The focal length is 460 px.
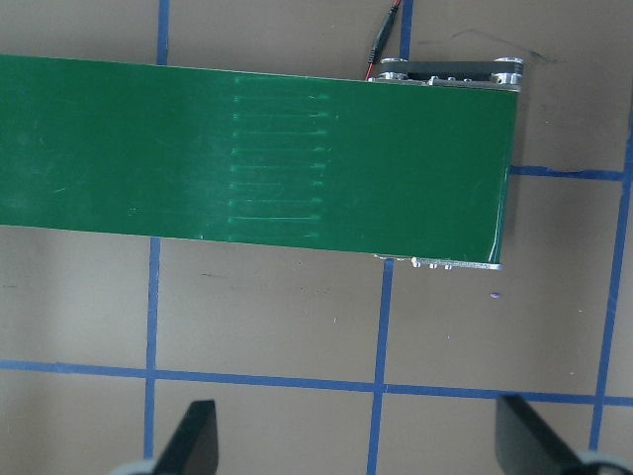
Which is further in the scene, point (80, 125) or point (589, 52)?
point (589, 52)

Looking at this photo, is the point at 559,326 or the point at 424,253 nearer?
the point at 424,253

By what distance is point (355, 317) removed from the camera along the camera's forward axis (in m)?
0.479

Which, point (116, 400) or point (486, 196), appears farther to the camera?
point (116, 400)

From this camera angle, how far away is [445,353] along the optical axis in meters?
0.483

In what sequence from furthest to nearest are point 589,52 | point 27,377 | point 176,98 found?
point 27,377, point 589,52, point 176,98

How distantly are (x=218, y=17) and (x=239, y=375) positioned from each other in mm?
365

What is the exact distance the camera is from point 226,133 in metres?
0.392

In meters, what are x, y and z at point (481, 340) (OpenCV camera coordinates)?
(0.169, 0.109, 0.481)

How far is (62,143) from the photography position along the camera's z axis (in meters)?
0.394

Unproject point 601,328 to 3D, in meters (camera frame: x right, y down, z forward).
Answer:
(0.296, 0.096, 0.480)

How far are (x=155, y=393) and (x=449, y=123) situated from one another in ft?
1.317

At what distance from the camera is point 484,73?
39.1 cm

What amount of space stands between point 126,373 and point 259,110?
0.312m

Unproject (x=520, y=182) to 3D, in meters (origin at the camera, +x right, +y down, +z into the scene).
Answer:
(0.203, -0.055, 0.464)

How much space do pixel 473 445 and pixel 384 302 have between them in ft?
0.611

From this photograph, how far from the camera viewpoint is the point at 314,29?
44.9cm

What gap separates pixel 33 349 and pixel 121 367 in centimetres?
9.5

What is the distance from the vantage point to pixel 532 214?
0.467m

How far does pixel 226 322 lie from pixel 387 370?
0.178 metres

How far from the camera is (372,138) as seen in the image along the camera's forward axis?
392mm

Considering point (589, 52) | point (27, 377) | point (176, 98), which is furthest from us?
point (27, 377)

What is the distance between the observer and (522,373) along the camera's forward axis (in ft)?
1.591
